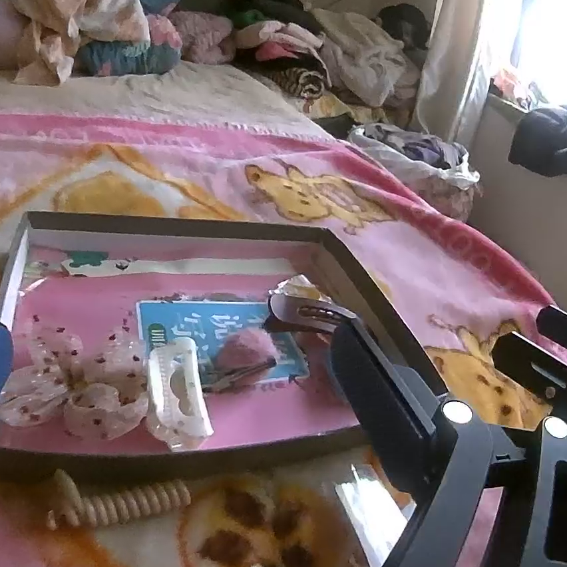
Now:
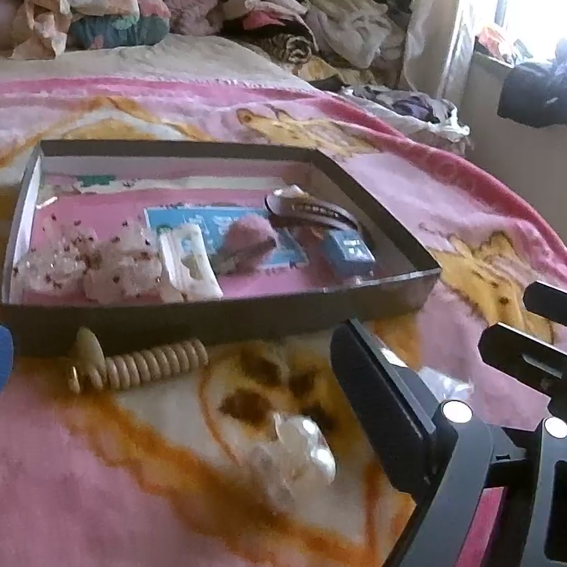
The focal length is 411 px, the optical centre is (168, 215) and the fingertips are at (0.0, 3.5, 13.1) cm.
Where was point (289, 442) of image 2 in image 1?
out of view
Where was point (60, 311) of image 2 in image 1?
[35, 454]
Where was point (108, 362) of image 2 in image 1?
[85, 502]
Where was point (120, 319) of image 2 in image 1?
[99, 464]
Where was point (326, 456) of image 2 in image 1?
out of view
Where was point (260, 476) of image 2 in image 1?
out of view
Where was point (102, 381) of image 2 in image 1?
[78, 520]
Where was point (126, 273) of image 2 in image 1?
[108, 417]
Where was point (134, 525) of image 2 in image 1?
out of view
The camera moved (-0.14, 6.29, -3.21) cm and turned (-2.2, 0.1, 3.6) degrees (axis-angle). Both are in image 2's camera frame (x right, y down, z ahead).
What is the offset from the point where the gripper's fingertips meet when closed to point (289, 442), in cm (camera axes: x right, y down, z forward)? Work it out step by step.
In image 1: out of view, so can't triangulate
Estimated depth ≈ 15.6 cm
Right of the camera ≈ 5.4 cm
Down from the camera ≈ 10.0 cm
Offset = (right, down, depth) - fingertips = (5.4, 10.0, 15.6) - (0.0, 3.5, 13.1) = (5.4, 6.5, 2.5) cm
If I closed now, would that point be between the fingertips? no
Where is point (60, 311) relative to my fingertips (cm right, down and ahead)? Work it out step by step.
In image 1: (35, 454)
Lens distortion: too large to triangulate
Estimated depth ≈ 19.9 cm
Right of the camera ≈ -5.5 cm
Down from the camera ≈ 4.9 cm
Offset = (right, down, depth) - fingertips = (-5.5, 4.9, 19.9) - (0.0, 3.5, 13.1) = (-5.5, 1.4, 6.8) cm
If I closed now, would that point be between the fingertips? no
